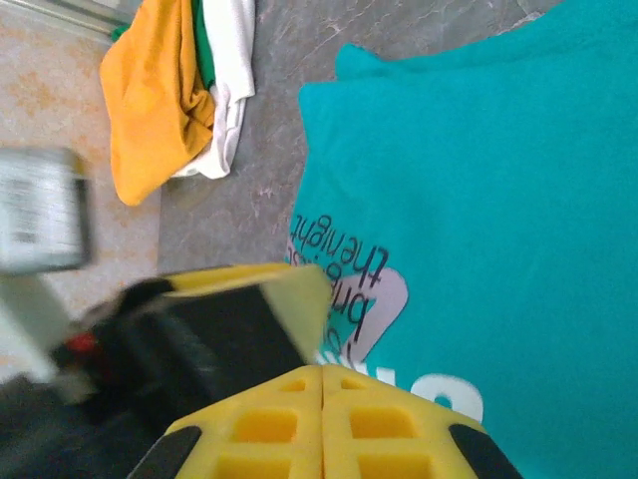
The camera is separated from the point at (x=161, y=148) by 412 millimetres.
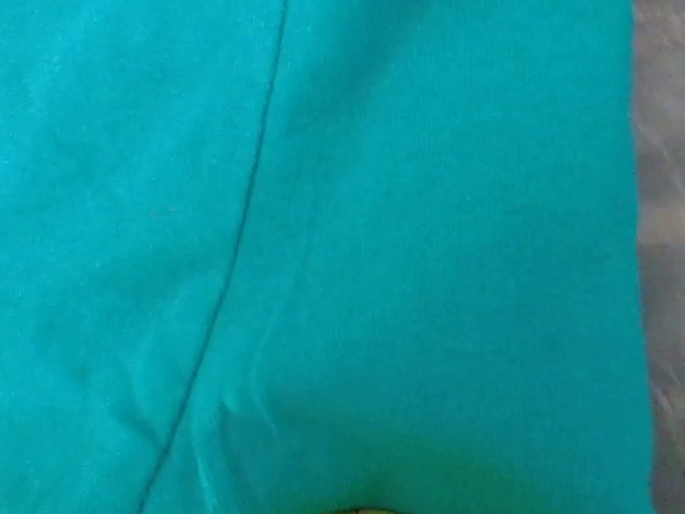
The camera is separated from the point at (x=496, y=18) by 96 millimetres.
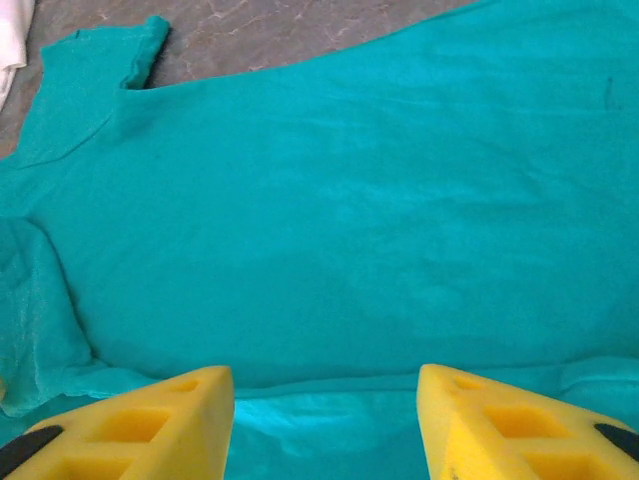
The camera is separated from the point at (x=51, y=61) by 365 millimetres.
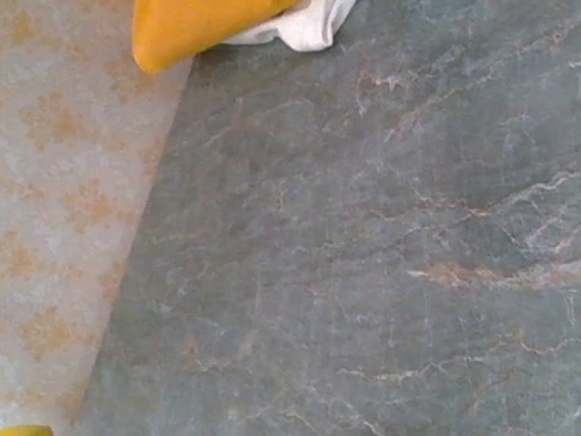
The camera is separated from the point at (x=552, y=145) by 252 millimetres.
